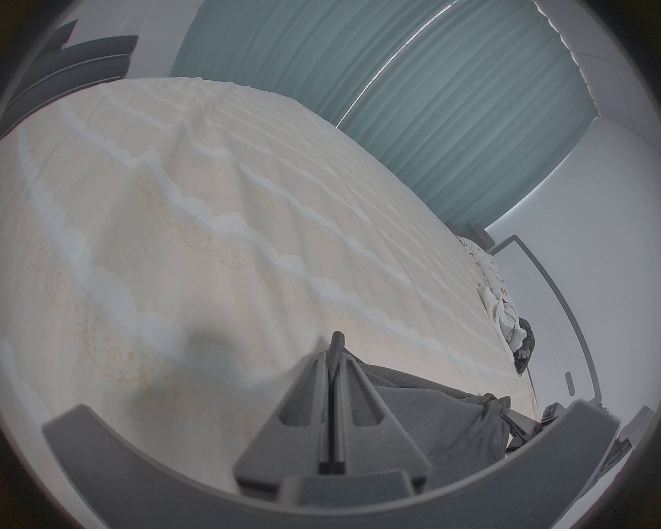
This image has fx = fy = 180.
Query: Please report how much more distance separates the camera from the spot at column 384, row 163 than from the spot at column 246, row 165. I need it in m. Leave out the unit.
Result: 1.118
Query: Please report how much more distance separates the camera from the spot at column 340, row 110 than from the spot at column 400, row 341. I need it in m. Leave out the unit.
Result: 0.890
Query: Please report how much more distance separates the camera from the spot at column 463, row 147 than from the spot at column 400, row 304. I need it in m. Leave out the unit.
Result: 0.865
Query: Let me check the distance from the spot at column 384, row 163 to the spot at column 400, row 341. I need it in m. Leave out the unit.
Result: 1.471
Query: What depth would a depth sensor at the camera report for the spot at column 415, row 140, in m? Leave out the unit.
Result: 1.112
